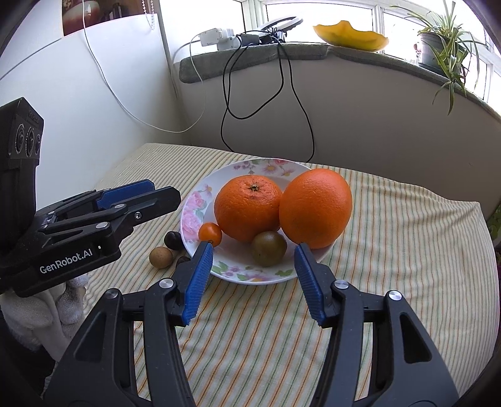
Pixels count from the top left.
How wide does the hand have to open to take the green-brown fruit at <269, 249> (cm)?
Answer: 3.1 centimetres
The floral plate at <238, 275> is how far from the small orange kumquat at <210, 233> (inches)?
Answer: 1.9 inches
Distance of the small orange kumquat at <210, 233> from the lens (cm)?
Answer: 17.6 centimetres
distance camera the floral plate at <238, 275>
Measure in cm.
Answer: 15.4 centimetres
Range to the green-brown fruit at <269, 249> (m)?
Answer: 0.159 metres
